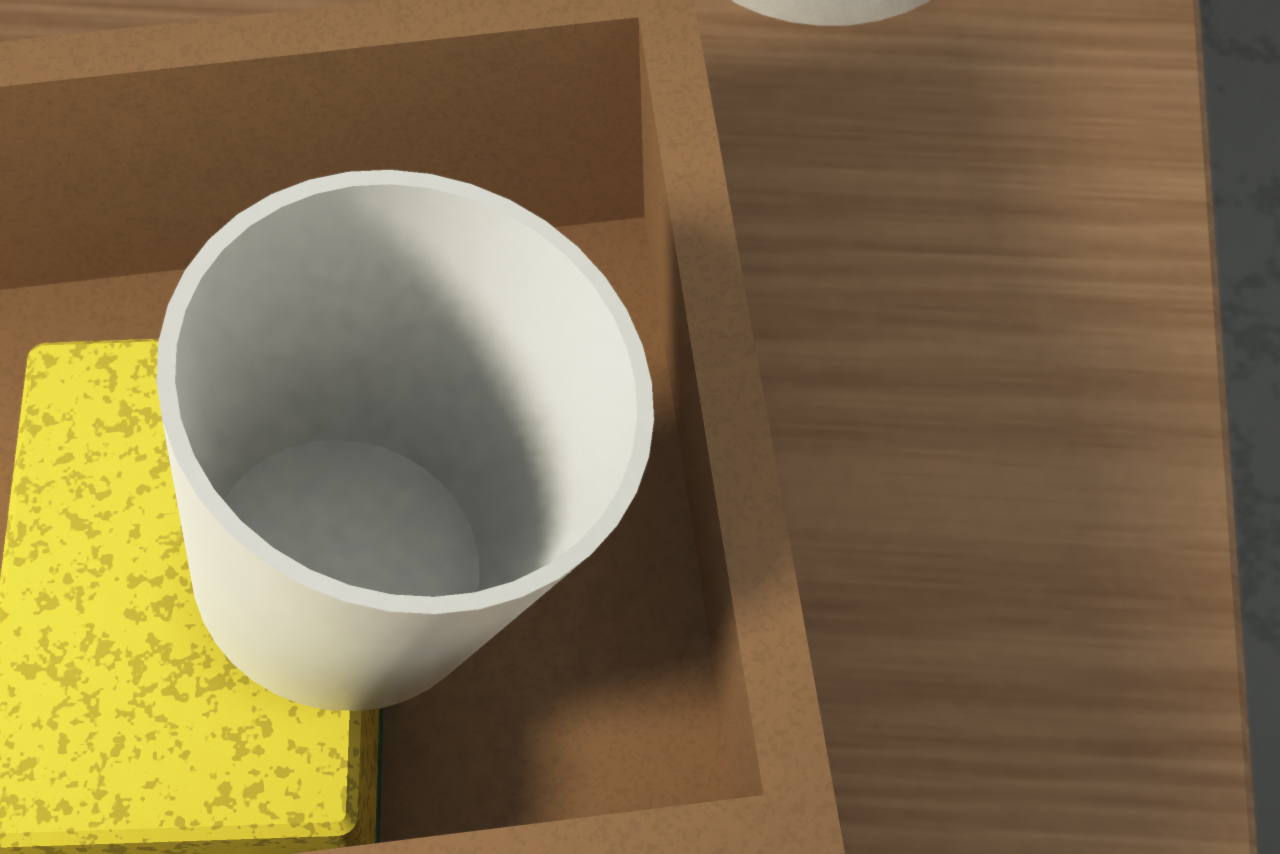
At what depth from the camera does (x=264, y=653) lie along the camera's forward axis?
0.43 m

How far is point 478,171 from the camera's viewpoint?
1.756 ft

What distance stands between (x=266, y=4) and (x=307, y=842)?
0.794 ft

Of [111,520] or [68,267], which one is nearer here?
[111,520]

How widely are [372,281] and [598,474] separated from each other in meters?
0.06

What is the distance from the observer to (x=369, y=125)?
516 millimetres

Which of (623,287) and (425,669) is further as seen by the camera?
(623,287)

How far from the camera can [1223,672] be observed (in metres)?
0.50

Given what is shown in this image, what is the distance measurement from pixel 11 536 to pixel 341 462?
0.225 ft

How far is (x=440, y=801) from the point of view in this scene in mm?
484

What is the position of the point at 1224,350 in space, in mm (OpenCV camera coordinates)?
(388, -51, 1564)

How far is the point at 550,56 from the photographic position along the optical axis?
50.4cm

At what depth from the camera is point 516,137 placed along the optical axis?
1.726 ft

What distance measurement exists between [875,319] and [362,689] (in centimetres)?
16.9

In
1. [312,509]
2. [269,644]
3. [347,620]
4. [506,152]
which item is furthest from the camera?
[506,152]

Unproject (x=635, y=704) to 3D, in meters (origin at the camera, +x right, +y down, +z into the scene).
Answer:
(-0.001, 0.058, 0.495)

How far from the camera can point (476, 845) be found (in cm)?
40.4

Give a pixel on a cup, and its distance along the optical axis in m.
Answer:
(391,428), 0.474 m
